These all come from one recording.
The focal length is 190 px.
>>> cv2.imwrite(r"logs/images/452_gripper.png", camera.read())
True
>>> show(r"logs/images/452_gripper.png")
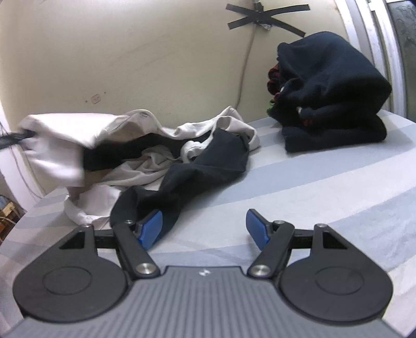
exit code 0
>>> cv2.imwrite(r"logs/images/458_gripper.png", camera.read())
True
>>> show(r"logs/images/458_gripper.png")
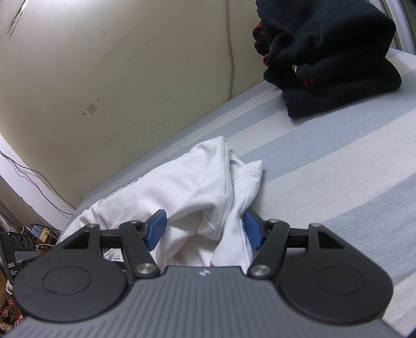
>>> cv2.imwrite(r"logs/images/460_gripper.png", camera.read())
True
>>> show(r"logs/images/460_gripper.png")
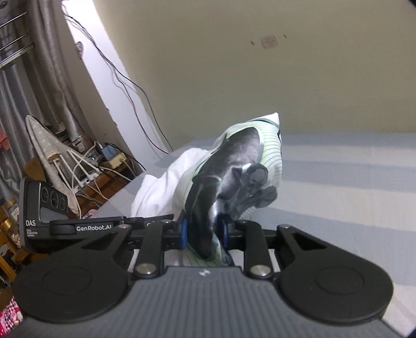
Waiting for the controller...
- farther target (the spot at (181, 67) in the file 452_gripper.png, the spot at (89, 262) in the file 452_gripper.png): the spot at (181, 67) in the file 452_gripper.png
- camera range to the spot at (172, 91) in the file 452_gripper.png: 0.461 m
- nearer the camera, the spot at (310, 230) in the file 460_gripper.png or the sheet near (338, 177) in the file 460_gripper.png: the spot at (310, 230) in the file 460_gripper.png
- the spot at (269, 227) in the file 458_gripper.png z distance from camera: 0.095 m
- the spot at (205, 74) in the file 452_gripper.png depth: 0.442 m
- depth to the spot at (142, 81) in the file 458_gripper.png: 0.372 m
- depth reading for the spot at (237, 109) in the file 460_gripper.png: 0.398 m
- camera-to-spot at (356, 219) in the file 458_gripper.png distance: 0.091 m
